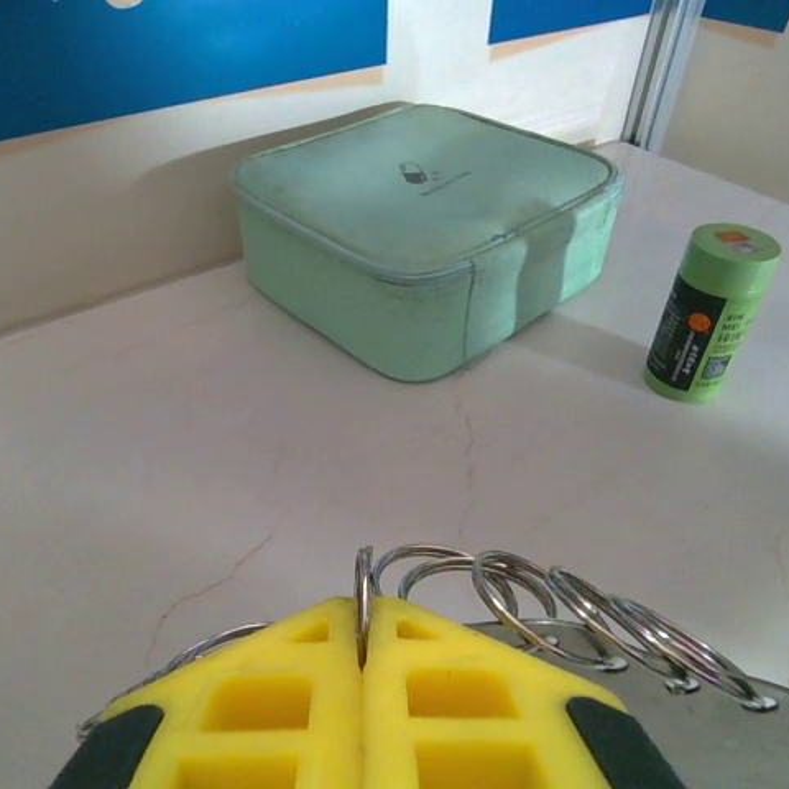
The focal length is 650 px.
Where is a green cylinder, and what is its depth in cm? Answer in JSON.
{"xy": [732, 262], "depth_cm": 36.4}
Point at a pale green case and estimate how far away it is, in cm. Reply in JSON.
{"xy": [416, 230], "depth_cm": 43.0}
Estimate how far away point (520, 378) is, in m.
0.45
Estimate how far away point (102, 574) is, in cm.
33.6
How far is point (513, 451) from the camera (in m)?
0.40
